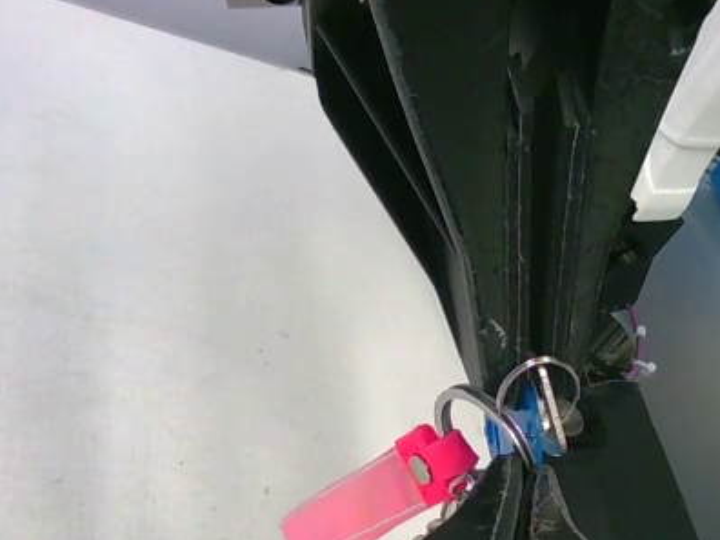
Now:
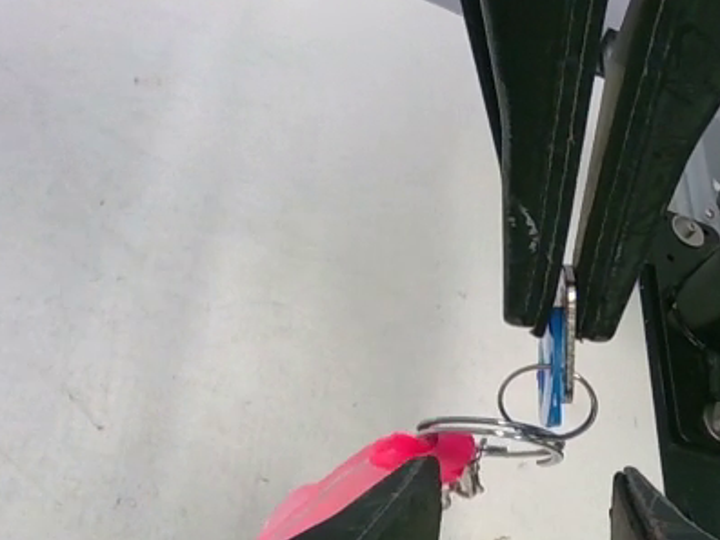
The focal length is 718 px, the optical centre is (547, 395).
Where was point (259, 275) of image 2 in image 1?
[58, 346]
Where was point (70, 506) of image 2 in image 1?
out of view
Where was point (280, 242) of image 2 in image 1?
[78, 309]
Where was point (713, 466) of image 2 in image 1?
[563, 460]
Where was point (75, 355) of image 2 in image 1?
out of view
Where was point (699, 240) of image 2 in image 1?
hidden
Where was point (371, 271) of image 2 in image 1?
[185, 325]
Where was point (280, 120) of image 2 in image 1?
[61, 183]
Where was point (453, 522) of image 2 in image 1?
out of view
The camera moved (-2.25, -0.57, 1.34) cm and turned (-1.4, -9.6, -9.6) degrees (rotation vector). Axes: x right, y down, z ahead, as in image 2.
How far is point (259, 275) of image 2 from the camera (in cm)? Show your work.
Same point in image 1: (58, 346)
Lens distortion: too large to triangulate
Depth by eye ≈ 36.4 cm
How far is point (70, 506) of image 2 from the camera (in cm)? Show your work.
Same point in image 1: out of view, so can't triangulate
Depth by eye ≈ 27.7 cm
